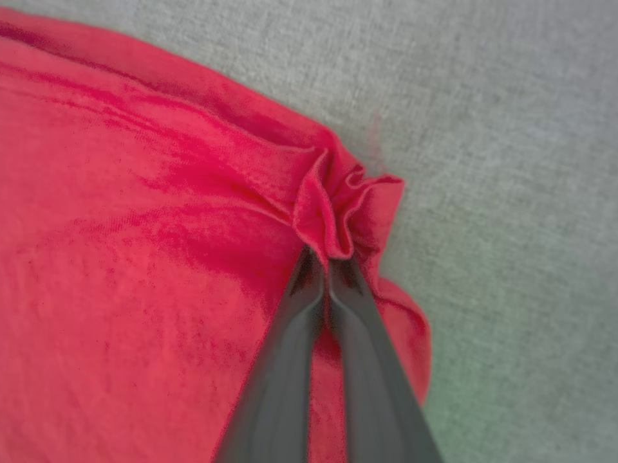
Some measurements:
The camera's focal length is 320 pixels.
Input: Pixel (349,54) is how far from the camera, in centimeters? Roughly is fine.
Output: 9
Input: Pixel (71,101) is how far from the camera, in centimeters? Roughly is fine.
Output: 11
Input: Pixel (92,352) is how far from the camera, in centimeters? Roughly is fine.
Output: 12
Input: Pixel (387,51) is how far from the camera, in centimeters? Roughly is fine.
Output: 9
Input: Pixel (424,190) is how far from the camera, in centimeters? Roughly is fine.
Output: 9
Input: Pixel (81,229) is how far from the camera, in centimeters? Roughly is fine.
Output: 11
